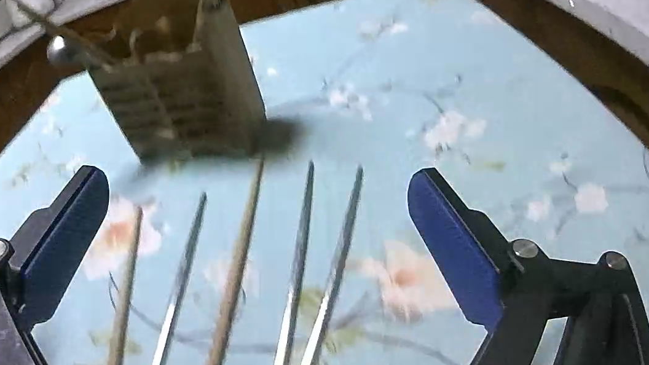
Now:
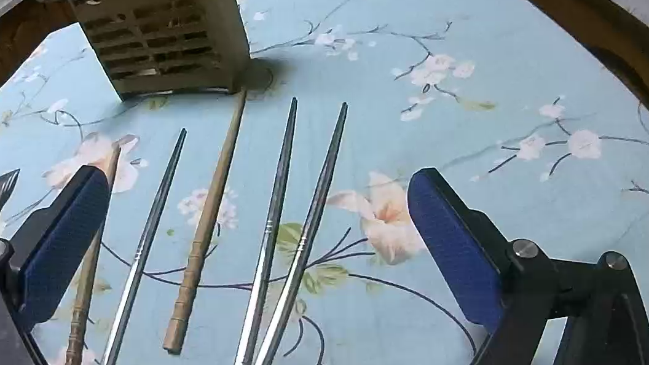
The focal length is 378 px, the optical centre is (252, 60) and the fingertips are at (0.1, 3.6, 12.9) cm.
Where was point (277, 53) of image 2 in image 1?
[292, 112]
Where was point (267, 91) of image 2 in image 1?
[284, 154]
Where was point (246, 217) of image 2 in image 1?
[268, 285]
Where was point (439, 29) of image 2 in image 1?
[450, 84]
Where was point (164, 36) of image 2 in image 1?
[181, 102]
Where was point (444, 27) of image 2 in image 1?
[454, 82]
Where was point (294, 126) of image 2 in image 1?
[312, 191]
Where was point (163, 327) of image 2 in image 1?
out of view
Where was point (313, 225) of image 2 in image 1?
[333, 291]
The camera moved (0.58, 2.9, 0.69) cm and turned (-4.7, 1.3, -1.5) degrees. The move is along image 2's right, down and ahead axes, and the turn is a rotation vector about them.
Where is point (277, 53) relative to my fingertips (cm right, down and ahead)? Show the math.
In image 1: (292, 112)
Lens distortion: small
With the camera's turn undone = (292, 112) rotated by (4.7, -1.3, 1.5) degrees = (282, 82)
Parallax in y = 82 - 53 = 29 px
Pixels from centre = 82 - 60 = 22 px
Depth = (focal length × move down - pixels from centre × move ahead) / parallax = (378 × 2.9 - 22 × 0.69) / 29 = (1096.2 - 15.18) / 29 = 1081.02 / 29 = 37.3 cm
Right of the camera = (x - centre x) × depth / focal length = (277 - 252) × 37.3 / 378 = 2.5 cm
Down from the camera = (y - centre y) × depth / focal length = (53 - 60) × 37.3 / 378 = -0.7 cm
From the fingertips = (right, down, depth) - fingertips = (2.5, -0.7, 37.3) - (0.1, 3.6, 12.9) = (2.4, -4.3, 24.4) cm
Between the fingers? no
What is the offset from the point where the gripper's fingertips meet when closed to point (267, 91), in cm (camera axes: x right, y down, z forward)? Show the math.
In image 1: (284, 154)
Lens distortion: too large to triangulate
Depth by eye ≈ 31.6 cm
Right of the camera = (x - centre x) × depth / focal length = (267 - 252) × 31.6 / 378 = 1.3 cm
Down from the camera = (y - centre y) × depth / focal length = (91 - 60) × 31.6 / 378 = 2.6 cm
From the fingertips = (right, down, depth) - fingertips = (1.3, 2.6, 31.6) - (0.1, 3.6, 12.9) = (1.2, -1.0, 18.7) cm
Between the fingers? no
